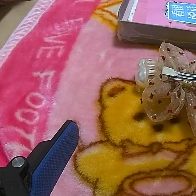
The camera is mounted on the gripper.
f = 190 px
Q: How much distance separates the camera from the pink bear blanket near [56, 47] (m)? Leave out the unit.
A: 0.312
Q: What's the depth of pixel [174, 92] in this frame (m)? Leave out the unit.
A: 0.177
Q: What distance is pixel [80, 119] from the camera at (m)? Leave out the unit.
A: 0.227
Q: farther from camera: pixel [23, 46] or pixel [41, 88]?
A: pixel [23, 46]
Q: Give me the depth of pixel [109, 170]. Measure in m. Leave out the unit.
A: 0.191
Q: Pixel [185, 82] to the pink bear blanket near [56, 47], how far (m)? Leave out the unit.
A: 0.221
Q: What's the straight distance from pixel [41, 88] over to pixel [80, 119] (m)? Leave out the unit.
A: 0.085
